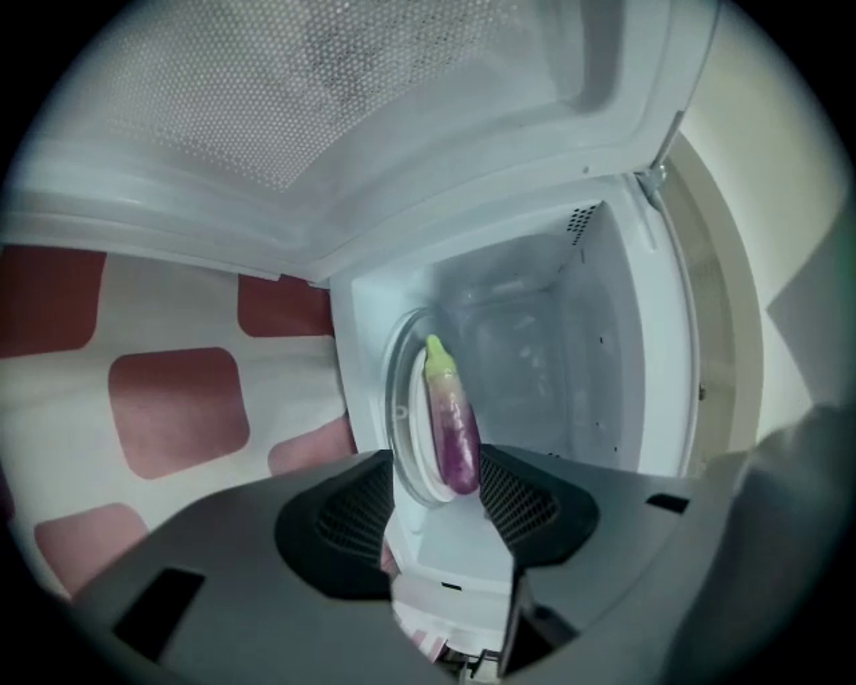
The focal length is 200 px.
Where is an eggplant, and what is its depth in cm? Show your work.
Location: (456, 440)
Endpoints: (431, 417), (471, 411)
Span in pixels = sqrt((471 - 431)^2 + (417 - 411)^2) = 40 px
True span ≈ 4.0 cm
Distance from the camera = focal length * true span / span in pixels = 200 * 4.0 / 40 = 20.0 cm
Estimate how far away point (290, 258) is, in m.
0.108
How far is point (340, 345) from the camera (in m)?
0.159
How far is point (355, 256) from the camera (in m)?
0.122
